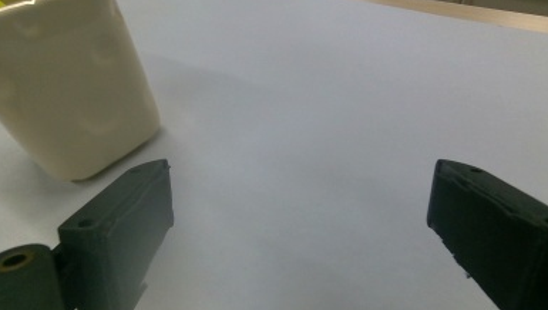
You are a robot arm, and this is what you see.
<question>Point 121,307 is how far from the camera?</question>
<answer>Point 121,307 has a depth from the camera of 6.7 cm.</answer>
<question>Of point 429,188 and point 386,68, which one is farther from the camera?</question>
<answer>As for point 386,68 and point 429,188, the farther away is point 386,68.</answer>
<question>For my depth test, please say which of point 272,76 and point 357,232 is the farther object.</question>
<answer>Checking point 272,76 against point 357,232, the farther from the camera turns out to be point 272,76.</answer>
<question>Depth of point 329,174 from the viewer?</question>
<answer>Looking through the camera, point 329,174 is about 19.6 cm away.</answer>
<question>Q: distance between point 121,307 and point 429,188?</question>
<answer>From point 121,307 to point 429,188 it is 17.3 cm.</answer>
